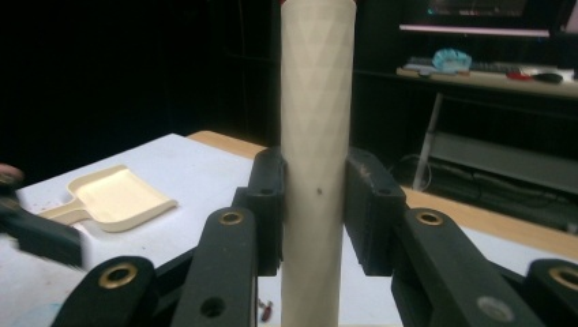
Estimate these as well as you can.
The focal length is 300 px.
<question>Need the camera-distance difference: the spot at (566, 150) minus the spot at (342, 19). Measure in m. Format: JSON</question>
<answer>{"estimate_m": 1.242}</answer>
<question>Need the camera-distance difference: the spot at (529, 36) minus the spot at (214, 147). Measure in m. Format: JSON</question>
<answer>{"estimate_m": 0.590}</answer>
<question>Need the camera-distance difference: the spot at (210, 195) minus the spot at (179, 236). Measure in m. Format: JSON</question>
<answer>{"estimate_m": 0.087}</answer>
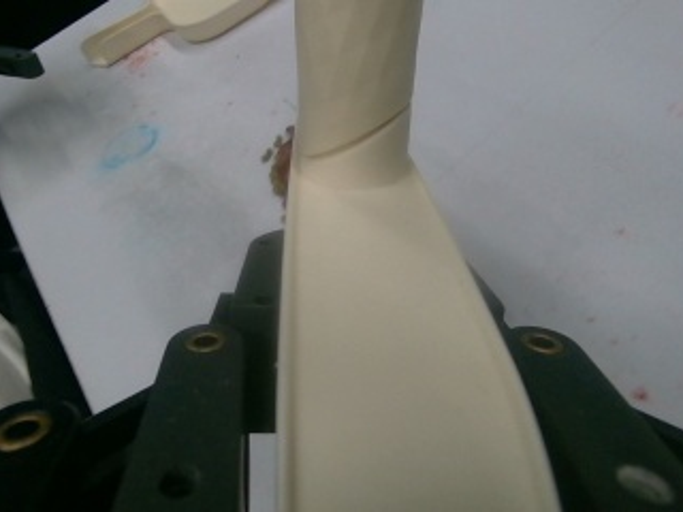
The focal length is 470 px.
<question>Need the camera-distance difference: the spot at (144, 144) minus the spot at (585, 48). Measure in m. Format: JSON</question>
<answer>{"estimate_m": 0.060}</answer>
<question>Need the camera-distance difference: the spot at (124, 118) minus the spot at (626, 225). Measure in m. Format: JSON</question>
<answer>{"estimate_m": 0.159}</answer>
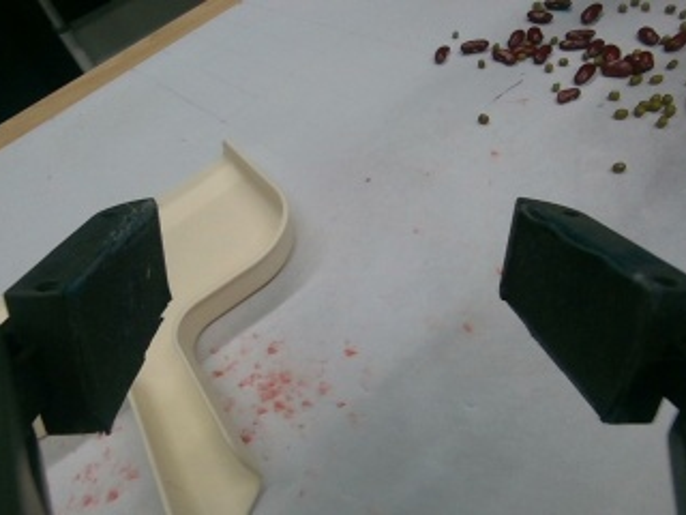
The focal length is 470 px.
<question>Need the camera-distance difference: the spot at (209, 84) minus the spot at (423, 299). Measure in m. Format: JSON</question>
<answer>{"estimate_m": 0.149}</answer>
<question>Need the camera-distance difference: the spot at (63, 164) minus the spot at (82, 453). Measure in m. Format: JSON</question>
<answer>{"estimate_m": 0.138}</answer>
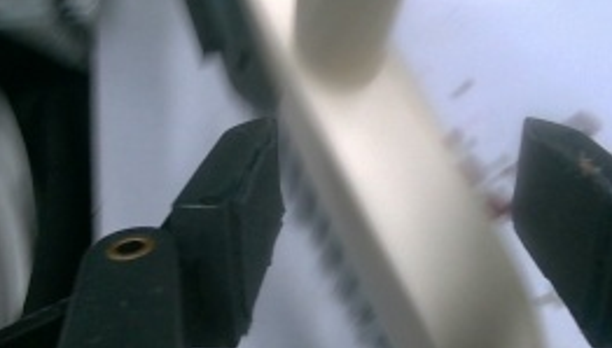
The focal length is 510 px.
<question>Need the camera-distance difference: the spot at (160, 202) minus the spot at (594, 166). Measure in m. Format: JSON</question>
<answer>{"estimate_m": 0.165}</answer>
